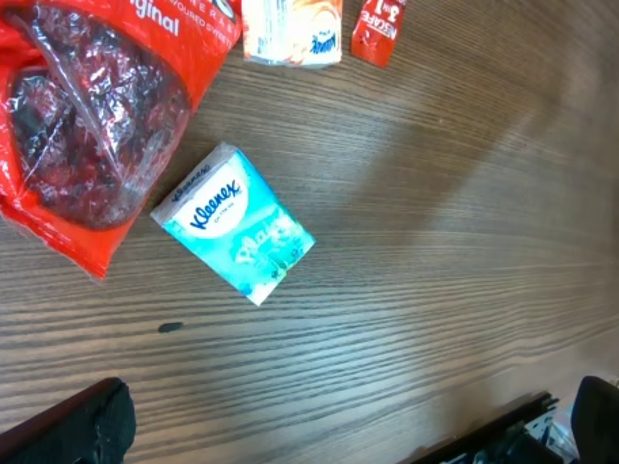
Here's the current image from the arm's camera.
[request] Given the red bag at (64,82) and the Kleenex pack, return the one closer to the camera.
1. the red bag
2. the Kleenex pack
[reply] 1. the red bag
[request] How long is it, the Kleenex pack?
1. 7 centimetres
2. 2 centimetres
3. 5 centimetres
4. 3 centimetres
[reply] 1. 7 centimetres
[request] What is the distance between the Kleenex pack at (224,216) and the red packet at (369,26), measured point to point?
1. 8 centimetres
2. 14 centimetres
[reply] 2. 14 centimetres
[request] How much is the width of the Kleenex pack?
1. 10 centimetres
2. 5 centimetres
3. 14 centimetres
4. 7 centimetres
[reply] 2. 5 centimetres
